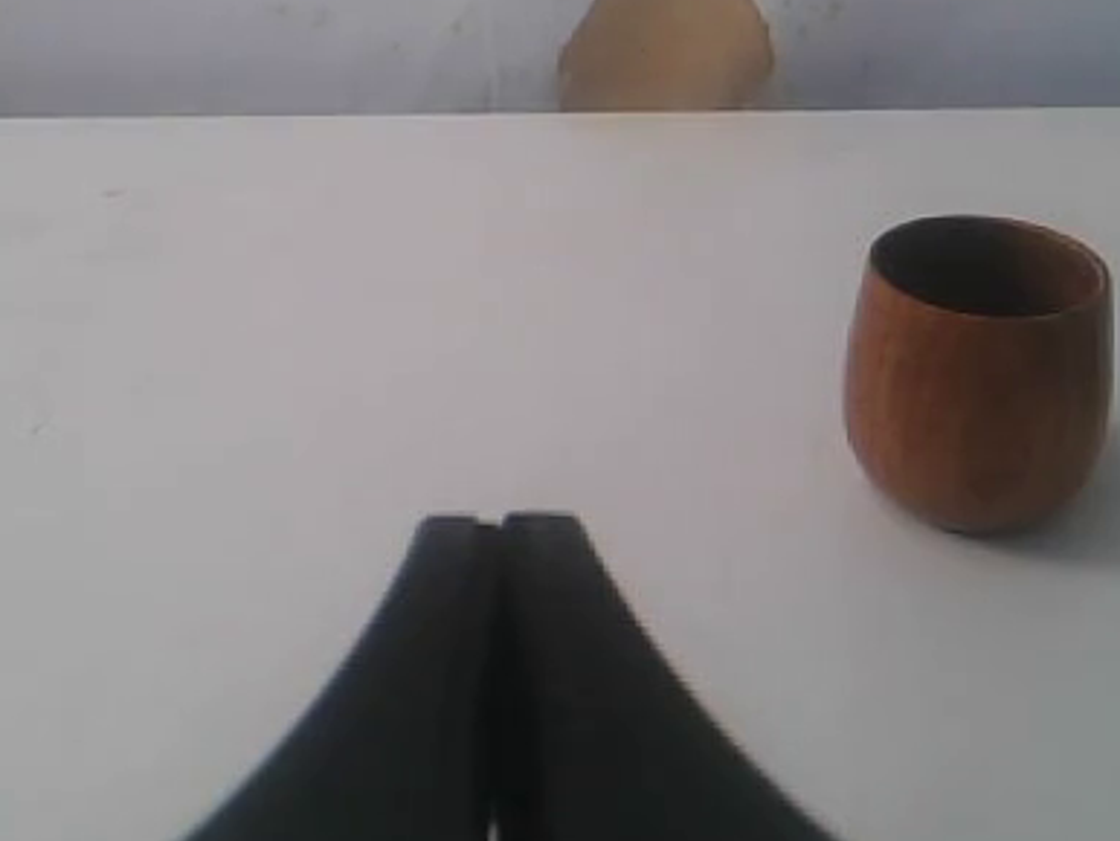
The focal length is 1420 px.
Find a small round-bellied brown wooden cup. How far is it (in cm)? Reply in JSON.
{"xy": [979, 358], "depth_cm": 37.7}
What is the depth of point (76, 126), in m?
0.71
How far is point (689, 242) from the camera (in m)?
0.58
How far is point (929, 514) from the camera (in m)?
0.41
